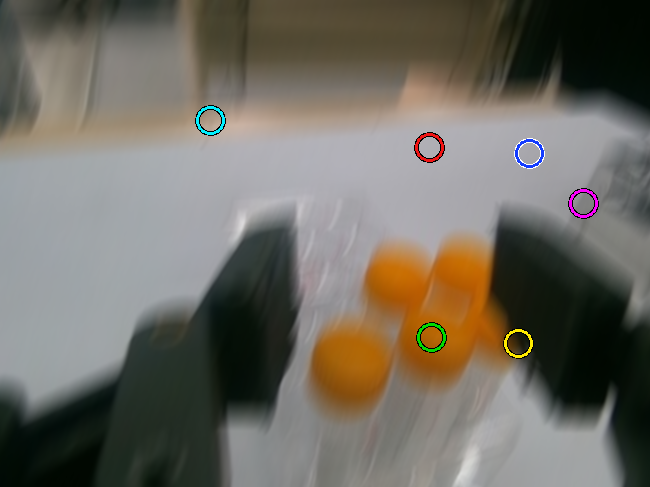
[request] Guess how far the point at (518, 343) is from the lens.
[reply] 8.8 cm
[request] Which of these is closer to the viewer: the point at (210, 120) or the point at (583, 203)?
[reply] the point at (583, 203)
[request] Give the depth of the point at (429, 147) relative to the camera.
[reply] 48.5 cm
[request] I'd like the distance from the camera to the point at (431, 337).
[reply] 11.9 cm
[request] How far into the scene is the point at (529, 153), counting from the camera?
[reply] 49.5 cm
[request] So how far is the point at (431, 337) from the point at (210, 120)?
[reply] 47.9 cm
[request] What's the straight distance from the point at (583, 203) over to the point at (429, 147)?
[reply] 17.5 cm
